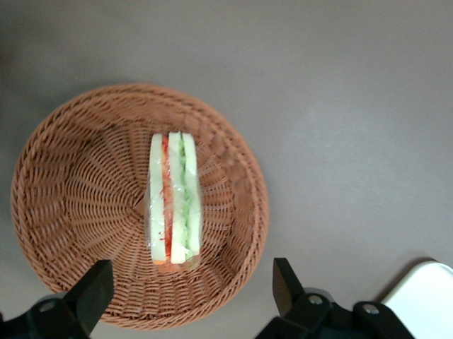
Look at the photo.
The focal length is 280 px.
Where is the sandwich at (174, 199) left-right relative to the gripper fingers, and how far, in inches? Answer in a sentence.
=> The TCP must translate sideways to align with the sandwich at (174, 199), by 1.6 inches left.
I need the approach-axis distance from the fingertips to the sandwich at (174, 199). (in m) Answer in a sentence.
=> The axial distance from the jaws to the sandwich at (174, 199) is 0.107 metres.
